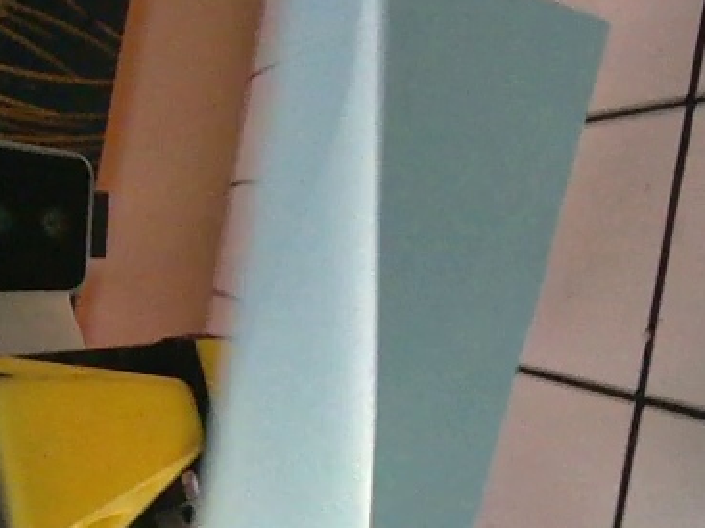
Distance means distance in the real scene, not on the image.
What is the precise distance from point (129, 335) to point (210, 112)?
231 mm

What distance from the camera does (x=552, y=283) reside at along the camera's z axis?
0.978 feet

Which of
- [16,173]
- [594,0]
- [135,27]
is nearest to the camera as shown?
[16,173]

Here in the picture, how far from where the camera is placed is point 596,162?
28.8 cm

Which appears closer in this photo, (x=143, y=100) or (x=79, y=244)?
(x=79, y=244)

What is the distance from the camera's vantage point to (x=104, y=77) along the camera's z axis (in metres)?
0.71

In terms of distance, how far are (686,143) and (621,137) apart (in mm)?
30

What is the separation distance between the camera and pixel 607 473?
255 mm

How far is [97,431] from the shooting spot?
14.1cm

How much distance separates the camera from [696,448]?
0.744ft

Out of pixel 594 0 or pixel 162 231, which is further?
pixel 162 231

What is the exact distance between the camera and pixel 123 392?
145mm

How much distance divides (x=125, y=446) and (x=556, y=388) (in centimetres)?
18.7

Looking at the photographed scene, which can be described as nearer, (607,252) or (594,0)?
(607,252)

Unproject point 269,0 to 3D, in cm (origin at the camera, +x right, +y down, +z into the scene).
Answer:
(-7.5, -23.7, 69.7)

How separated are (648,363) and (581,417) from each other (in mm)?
35

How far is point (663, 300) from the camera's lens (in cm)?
24.8

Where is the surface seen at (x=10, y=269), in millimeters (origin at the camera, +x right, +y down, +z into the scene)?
(-94, 2, 207)

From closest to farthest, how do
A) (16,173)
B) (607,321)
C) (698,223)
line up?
(16,173) → (698,223) → (607,321)

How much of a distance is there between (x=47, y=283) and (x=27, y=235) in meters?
0.01

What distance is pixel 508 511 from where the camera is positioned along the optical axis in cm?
29.6

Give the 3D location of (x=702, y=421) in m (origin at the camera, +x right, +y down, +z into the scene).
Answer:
(0.106, 0.048, 0.227)

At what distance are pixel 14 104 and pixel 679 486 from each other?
2.107ft
